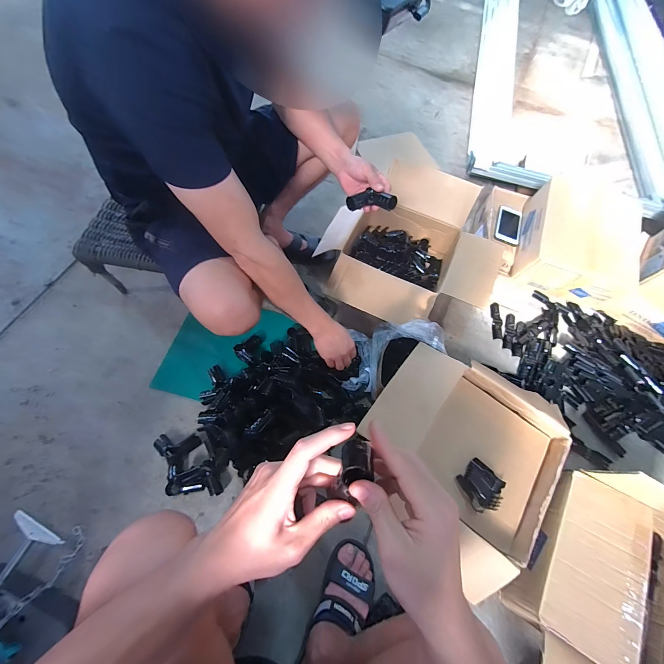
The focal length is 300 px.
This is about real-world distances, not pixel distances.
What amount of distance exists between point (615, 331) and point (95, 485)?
4.950ft

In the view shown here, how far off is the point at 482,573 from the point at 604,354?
28.55 inches

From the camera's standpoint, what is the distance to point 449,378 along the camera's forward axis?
0.74 m

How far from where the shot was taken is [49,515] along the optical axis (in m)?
0.67

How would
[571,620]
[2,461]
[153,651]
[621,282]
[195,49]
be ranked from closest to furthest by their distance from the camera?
1. [153,651]
2. [195,49]
3. [571,620]
4. [2,461]
5. [621,282]

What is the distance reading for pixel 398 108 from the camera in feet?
4.88

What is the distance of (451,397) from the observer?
72.9 centimetres

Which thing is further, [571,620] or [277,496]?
[571,620]

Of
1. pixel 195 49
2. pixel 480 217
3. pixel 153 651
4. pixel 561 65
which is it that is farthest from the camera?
pixel 561 65

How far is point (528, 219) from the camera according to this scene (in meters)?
0.97

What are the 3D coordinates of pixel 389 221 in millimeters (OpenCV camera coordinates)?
(207, -394, 1087)

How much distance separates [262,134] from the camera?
2.598 feet

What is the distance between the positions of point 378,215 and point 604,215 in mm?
647

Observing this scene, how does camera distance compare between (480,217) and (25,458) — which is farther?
(480,217)

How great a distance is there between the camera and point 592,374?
862 mm

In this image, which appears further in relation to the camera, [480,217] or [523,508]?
[480,217]

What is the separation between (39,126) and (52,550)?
1.38 meters

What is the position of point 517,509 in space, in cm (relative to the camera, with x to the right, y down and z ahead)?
(41.5, 39.5, 67.8)

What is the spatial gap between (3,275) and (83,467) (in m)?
0.65

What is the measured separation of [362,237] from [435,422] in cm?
63.2

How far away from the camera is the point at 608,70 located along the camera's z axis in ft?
5.58

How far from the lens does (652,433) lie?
0.83m

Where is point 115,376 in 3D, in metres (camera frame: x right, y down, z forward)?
(-0.593, 0.121, 0.831)
